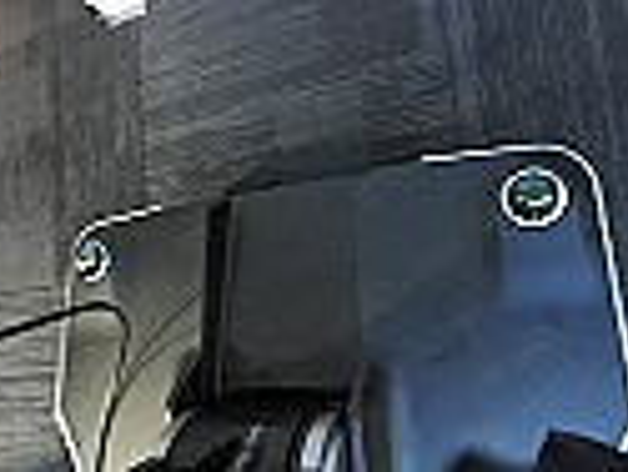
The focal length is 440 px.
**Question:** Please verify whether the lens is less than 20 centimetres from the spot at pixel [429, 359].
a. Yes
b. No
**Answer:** b.

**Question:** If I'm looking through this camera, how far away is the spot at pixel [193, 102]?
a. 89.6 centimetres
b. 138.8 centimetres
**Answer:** a.

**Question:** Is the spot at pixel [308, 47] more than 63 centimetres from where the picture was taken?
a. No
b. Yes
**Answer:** b.

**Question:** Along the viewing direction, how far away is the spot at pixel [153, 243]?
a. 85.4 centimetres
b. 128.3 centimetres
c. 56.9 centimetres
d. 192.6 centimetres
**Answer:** c.

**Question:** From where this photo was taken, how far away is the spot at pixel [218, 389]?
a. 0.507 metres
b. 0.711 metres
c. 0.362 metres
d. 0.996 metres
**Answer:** a.

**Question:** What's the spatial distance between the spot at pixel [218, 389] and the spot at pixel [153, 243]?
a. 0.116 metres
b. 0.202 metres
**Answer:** b.

